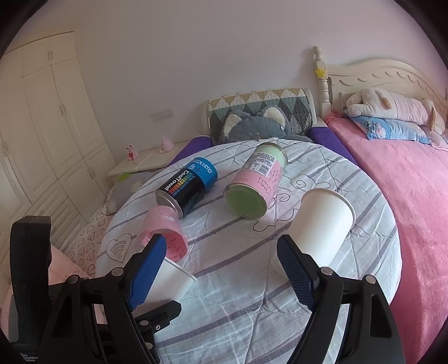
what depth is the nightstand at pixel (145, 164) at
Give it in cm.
133 cm.
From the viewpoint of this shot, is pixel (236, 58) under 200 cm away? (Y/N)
Y.
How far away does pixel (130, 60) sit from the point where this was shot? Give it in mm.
1049 mm.
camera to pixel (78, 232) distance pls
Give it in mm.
1320 mm.
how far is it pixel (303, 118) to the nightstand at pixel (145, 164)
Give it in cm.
123 cm.
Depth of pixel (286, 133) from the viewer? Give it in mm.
882 mm.
